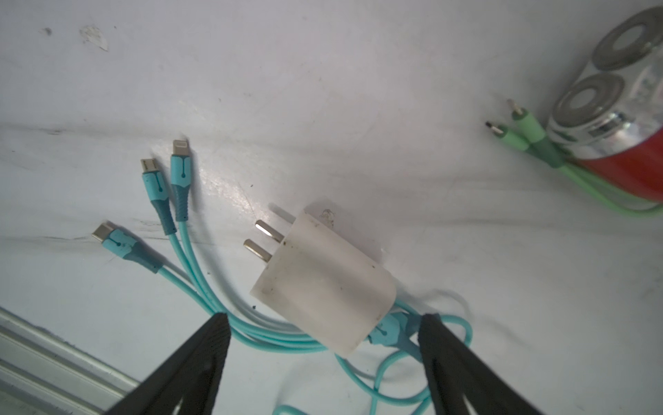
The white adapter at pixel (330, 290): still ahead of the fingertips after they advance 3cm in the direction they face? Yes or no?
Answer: no
